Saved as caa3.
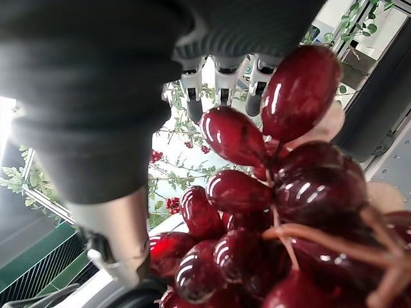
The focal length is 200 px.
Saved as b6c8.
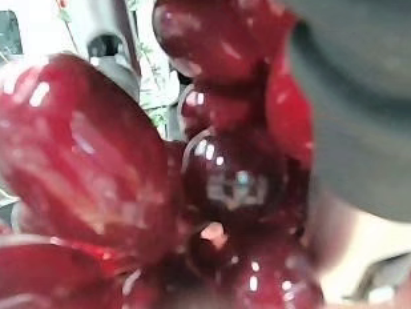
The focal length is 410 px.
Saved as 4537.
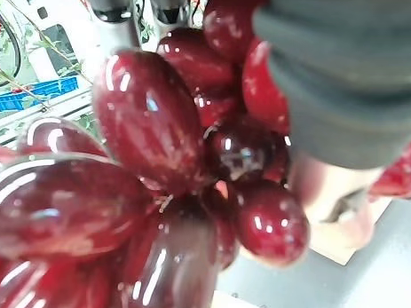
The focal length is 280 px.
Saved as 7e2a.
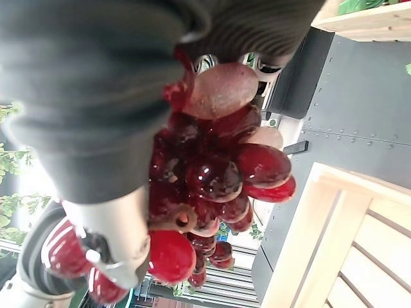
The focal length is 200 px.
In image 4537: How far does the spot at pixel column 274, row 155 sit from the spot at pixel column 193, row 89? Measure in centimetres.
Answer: about 3.8 cm
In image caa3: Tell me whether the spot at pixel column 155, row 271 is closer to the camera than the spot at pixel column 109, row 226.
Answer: no
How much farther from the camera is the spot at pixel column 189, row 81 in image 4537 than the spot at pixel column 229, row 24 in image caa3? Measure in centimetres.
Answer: 3.8 cm
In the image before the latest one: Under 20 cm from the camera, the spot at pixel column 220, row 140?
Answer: yes
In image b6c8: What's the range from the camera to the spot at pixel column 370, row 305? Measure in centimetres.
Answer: about 8.3 cm
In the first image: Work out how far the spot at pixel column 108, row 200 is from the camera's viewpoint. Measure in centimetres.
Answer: about 6.2 cm
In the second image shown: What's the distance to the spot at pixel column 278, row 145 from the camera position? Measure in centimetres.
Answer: about 8.0 cm
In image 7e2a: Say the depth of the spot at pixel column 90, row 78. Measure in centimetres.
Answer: about 4.1 cm
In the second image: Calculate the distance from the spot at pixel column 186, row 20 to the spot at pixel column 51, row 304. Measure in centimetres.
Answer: about 6.2 cm
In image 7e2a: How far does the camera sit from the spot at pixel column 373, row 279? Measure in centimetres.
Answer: about 34.2 cm
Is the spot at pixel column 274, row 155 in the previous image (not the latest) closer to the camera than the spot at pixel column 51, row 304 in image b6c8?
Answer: no
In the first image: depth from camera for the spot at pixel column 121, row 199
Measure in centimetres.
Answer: about 6.3 cm
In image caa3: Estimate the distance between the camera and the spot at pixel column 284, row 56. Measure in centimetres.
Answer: about 8.3 cm
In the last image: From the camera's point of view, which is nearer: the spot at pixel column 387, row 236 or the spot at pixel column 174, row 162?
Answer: the spot at pixel column 174, row 162
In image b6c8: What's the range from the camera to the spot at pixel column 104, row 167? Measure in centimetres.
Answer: about 7.0 cm
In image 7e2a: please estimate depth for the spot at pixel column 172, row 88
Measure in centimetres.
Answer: about 8.1 cm
